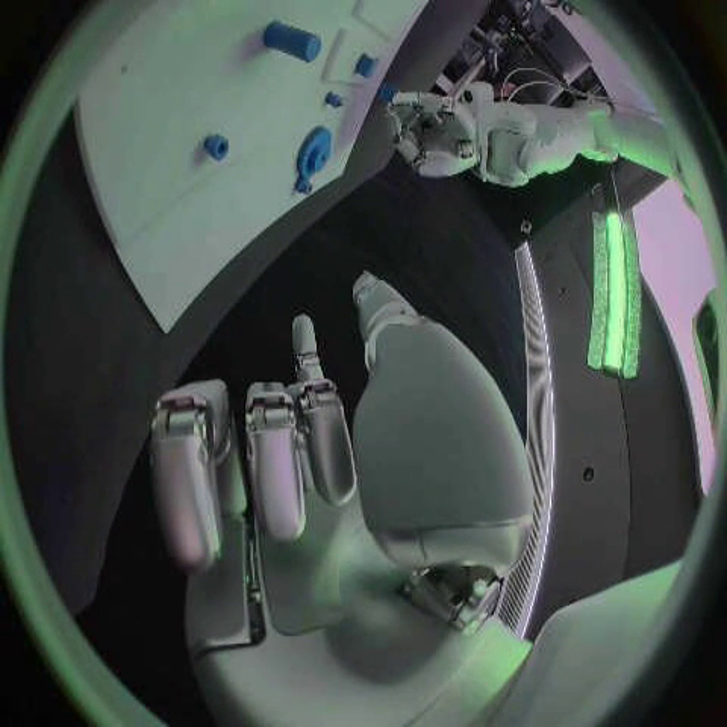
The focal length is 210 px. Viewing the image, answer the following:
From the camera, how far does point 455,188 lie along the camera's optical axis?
1.642m

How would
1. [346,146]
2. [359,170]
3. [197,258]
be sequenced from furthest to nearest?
[359,170] > [346,146] > [197,258]

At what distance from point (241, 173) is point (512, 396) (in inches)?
57.59

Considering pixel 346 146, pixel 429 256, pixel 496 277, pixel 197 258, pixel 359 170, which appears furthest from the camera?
pixel 496 277

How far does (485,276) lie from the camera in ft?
4.303

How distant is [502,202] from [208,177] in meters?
3.100

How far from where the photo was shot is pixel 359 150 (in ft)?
1.161

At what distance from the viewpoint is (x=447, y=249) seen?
1.171 m

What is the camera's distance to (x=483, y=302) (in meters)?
1.188

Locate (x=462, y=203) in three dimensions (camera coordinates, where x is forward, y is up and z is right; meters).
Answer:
(1.584, 1.220, 1.008)

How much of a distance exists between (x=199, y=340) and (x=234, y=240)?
0.429 feet

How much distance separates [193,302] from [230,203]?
10.5cm

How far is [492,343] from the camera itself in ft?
3.628

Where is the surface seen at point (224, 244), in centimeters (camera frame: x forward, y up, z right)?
(18.7, 10.6, -14.9)

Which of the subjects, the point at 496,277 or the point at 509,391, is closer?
the point at 509,391

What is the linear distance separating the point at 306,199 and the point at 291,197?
0.218 feet

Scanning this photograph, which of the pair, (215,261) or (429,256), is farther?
(429,256)

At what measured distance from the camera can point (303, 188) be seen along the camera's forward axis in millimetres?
245

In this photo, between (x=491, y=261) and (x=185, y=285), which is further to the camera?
(x=491, y=261)

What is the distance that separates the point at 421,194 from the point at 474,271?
1.953 ft

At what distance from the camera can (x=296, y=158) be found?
202 millimetres

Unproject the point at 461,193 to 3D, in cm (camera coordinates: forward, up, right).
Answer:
(168.4, 140.8, 107.5)

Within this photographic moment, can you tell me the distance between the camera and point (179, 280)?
0.485ft
